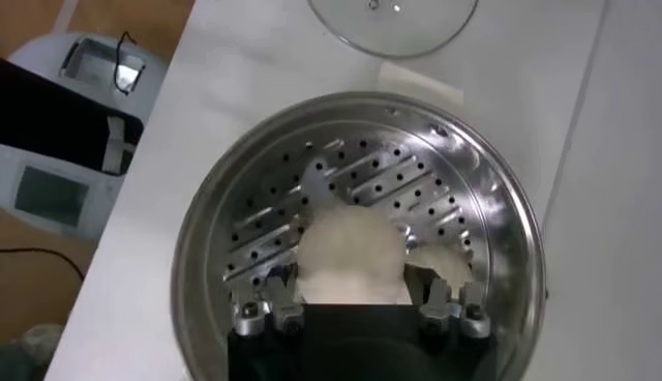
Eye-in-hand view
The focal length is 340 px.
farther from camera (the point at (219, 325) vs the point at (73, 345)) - The point at (73, 345).
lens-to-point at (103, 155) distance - 897mm.
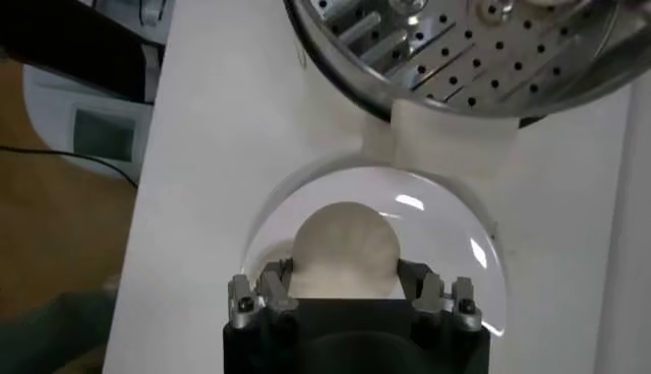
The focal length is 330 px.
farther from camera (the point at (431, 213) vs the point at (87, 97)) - The point at (87, 97).
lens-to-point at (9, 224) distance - 1182mm.
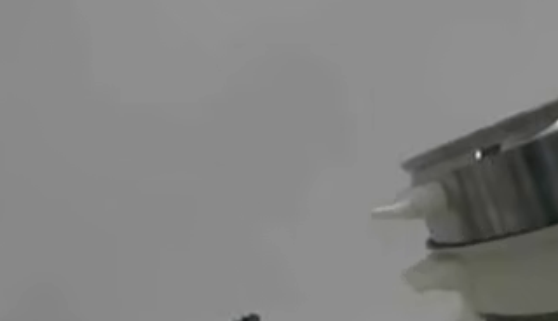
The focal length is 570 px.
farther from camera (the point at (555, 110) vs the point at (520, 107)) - The point at (520, 107).
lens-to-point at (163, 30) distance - 694mm.
